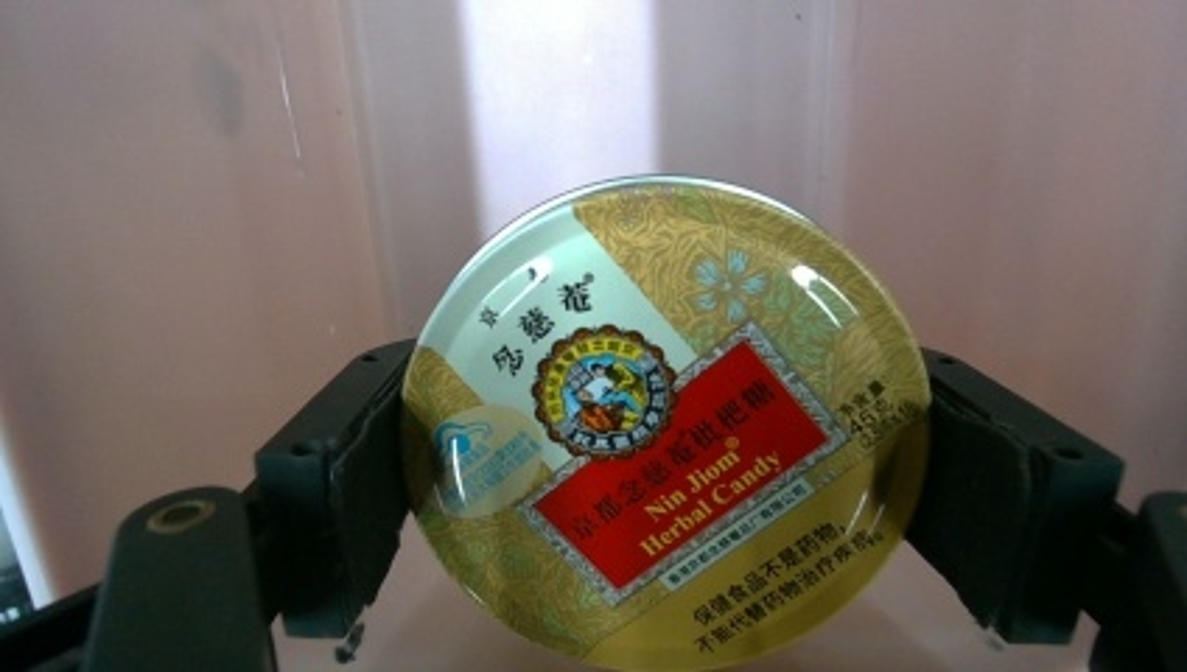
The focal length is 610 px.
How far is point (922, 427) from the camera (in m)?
0.07
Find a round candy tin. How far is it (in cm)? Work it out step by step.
Location: (664, 385)
Opposite edges: (404, 422), (925, 422)
Size in the image = 925 - 404 = 521 px
Actual size: about 6.2 cm
Depth = focal length * actual size / size in the image = 610 * 6.2 / 521 = 7.3 cm
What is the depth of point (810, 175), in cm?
18.9
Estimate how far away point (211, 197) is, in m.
0.19
